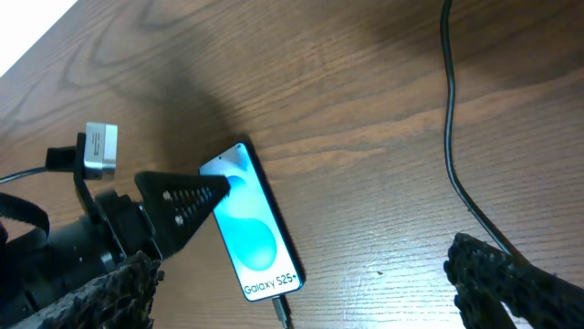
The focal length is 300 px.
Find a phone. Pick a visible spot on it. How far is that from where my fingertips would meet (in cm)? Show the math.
Where the fingertips would meet: at (288, 272), depth: about 9.5 cm
Phone: at (250, 223), depth: about 30.3 cm
Ahead = object depth - fingertip depth = 30.3 - 9.5 = 20.8 cm
Right of the fingertips: about -4.0 cm
Down from the fingertips: about 2.7 cm
Total distance = sqrt(ahead^2 + right^2 + down^2) = sqrt(20.8^2 + (-4.0)^2 + 2.7^2) = 21.4 cm
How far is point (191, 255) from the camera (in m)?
0.355
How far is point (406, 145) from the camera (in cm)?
24.0
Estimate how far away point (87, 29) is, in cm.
43.4
